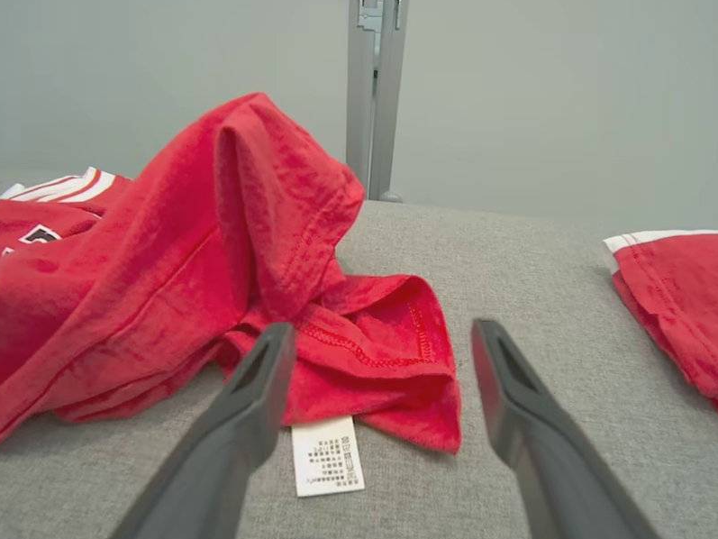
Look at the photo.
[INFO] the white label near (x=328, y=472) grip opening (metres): 0.026
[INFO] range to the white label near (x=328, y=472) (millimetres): 172
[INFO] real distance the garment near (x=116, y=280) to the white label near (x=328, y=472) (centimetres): 10.7
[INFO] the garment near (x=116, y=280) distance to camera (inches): 6.4
